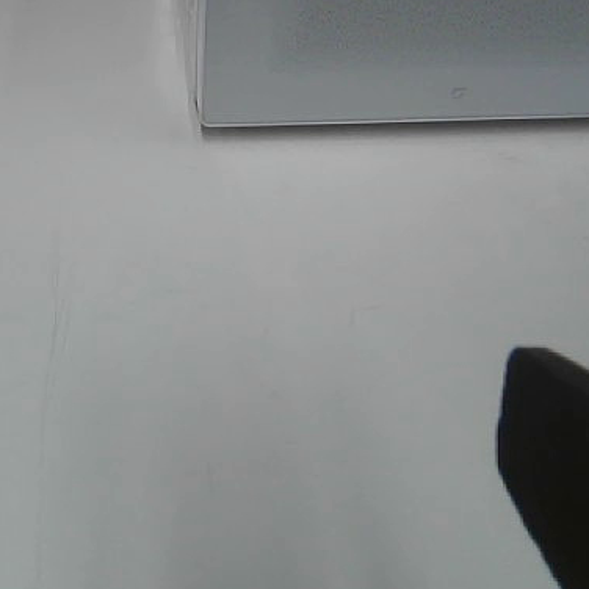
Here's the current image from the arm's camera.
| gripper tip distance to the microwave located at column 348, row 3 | 16.8 inches |
